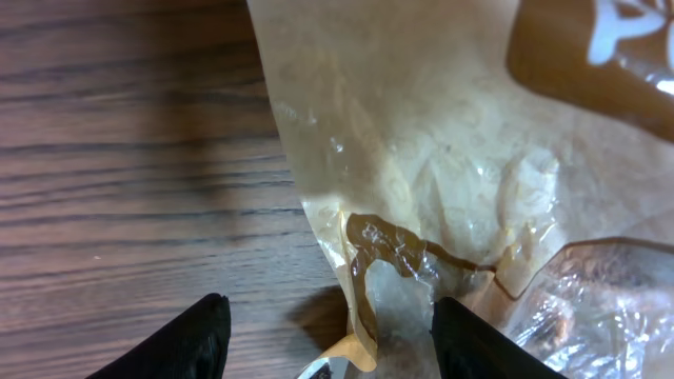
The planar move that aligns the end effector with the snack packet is 1.4 in right and 2.0 in up.
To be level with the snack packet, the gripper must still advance 0.6 in.
